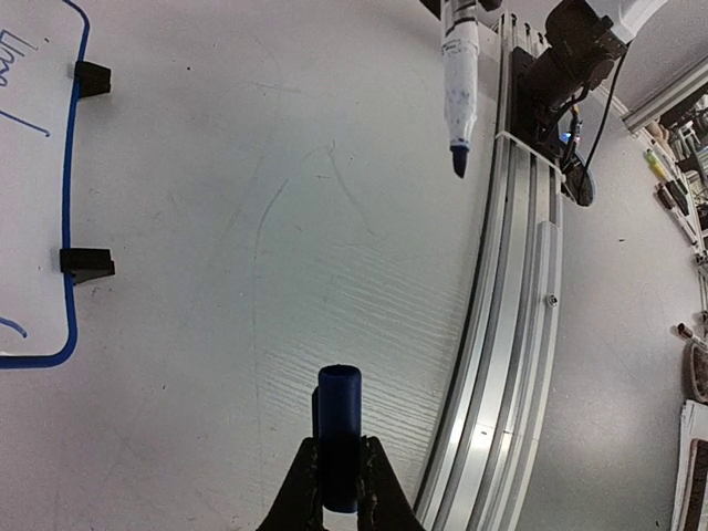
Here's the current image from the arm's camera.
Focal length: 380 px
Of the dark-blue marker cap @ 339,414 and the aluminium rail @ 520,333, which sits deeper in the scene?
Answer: the aluminium rail
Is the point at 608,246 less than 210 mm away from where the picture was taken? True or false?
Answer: false
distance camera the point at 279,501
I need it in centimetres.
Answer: roughly 6 cm
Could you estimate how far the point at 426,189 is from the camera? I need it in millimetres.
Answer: roughly 312 mm
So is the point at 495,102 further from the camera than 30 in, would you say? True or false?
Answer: false
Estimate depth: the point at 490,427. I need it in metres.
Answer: roughly 0.24 m
